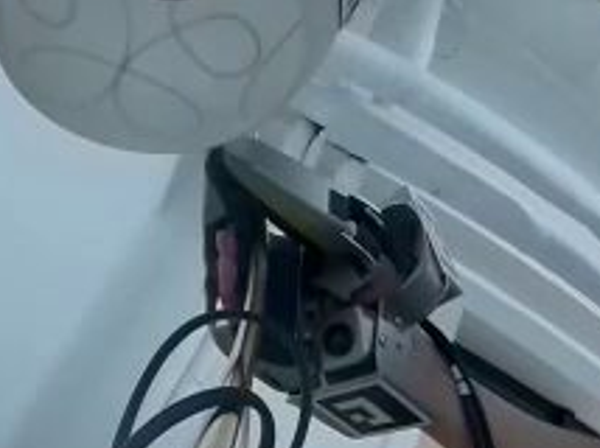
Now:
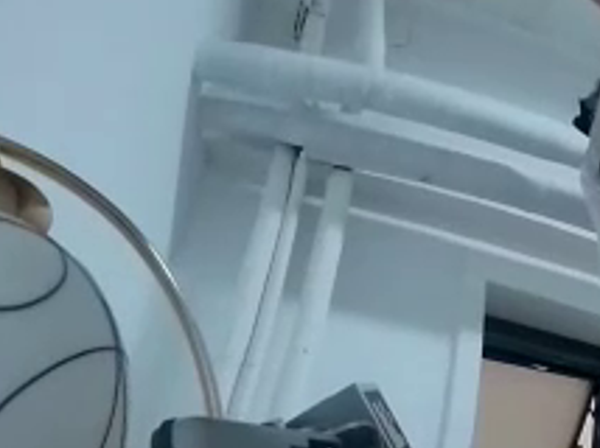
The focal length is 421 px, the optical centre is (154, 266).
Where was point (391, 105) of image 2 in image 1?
[423, 108]
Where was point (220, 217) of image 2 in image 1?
hidden
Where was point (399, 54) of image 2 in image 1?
[442, 63]
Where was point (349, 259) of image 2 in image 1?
hidden
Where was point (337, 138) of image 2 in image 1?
[360, 127]
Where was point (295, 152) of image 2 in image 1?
[315, 130]
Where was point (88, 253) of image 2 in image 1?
[88, 172]
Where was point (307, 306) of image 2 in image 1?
hidden
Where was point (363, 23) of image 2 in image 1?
[416, 22]
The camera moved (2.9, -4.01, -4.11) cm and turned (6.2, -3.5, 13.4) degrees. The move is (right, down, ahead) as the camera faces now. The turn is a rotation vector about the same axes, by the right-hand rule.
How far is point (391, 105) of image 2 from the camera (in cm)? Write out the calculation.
Match in image 1: (423, 108)
Lens distortion: too large to triangulate
Depth by eye ≈ 107.4 cm
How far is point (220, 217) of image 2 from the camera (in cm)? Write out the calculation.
Match in image 1: hidden, so can't triangulate
Depth by eye ≈ 157.1 cm
